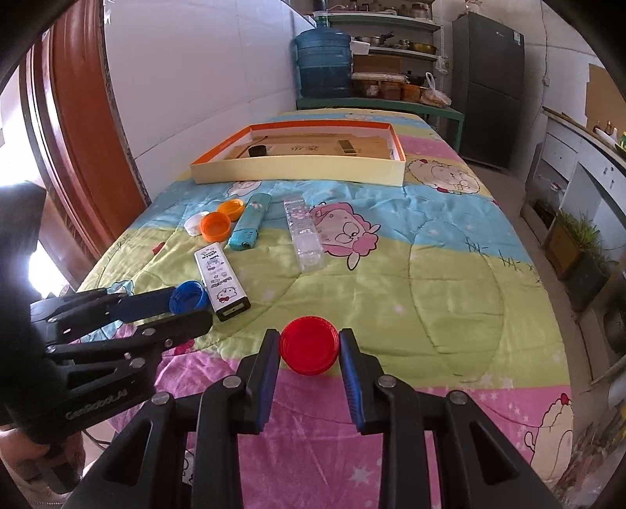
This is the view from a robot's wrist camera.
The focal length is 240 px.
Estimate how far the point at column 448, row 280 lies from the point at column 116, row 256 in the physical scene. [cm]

35.0 centimetres.

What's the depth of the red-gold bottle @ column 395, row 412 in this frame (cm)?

There isn't a red-gold bottle in this view.

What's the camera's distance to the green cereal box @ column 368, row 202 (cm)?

I can't spot any green cereal box.

